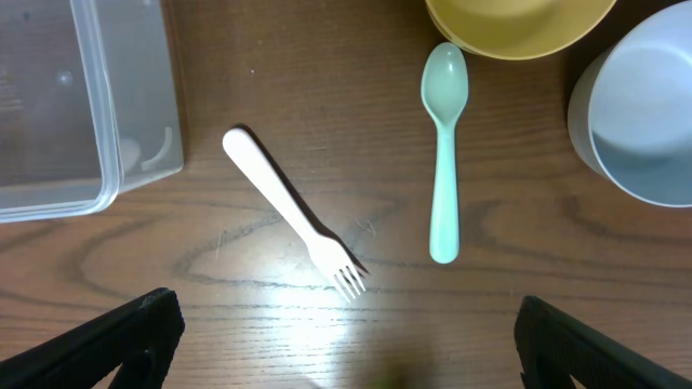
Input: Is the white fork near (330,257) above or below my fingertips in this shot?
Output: The white fork near (330,257) appears above the fingertips in the shot.
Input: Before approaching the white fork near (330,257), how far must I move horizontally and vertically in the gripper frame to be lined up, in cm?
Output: The alignment correction needed for the white fork near (330,257) in the gripper's frame is 1.1 cm to the left and 9.1 cm down.
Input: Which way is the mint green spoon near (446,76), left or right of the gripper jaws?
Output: Confirmed: right.
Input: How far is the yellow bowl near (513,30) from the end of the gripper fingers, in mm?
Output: It's 236 mm.
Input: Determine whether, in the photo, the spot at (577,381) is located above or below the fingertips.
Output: In the photo, the spot at (577,381) is below the fingertips.
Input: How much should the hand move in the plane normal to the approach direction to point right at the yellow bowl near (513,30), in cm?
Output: Aligning the claw with the yellow bowl near (513,30) in gripper coordinates takes 11.5 cm to the right and 7.3 cm up.
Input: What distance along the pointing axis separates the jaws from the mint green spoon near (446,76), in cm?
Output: About 18.5 cm, forward only.
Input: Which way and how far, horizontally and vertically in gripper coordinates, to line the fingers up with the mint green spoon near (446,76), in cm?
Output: You'd move 7.1 cm to the right and 4.4 cm up.
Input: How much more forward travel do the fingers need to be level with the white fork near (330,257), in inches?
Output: Roughly 6.3 in ahead of the tips.
